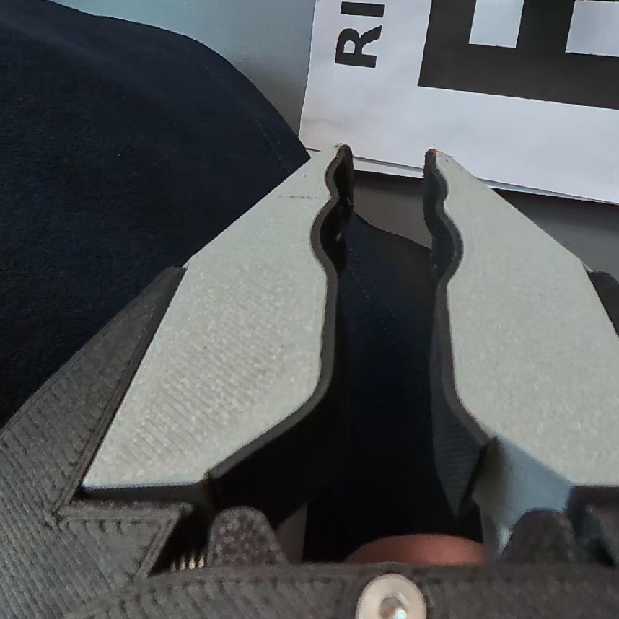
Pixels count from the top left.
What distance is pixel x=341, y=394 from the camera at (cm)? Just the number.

8.4

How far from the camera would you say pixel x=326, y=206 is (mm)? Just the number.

110

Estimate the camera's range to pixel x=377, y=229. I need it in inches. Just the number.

9.9

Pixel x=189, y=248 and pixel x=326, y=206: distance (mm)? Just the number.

75

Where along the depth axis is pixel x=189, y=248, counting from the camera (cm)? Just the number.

17.5

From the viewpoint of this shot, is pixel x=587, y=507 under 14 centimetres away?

yes

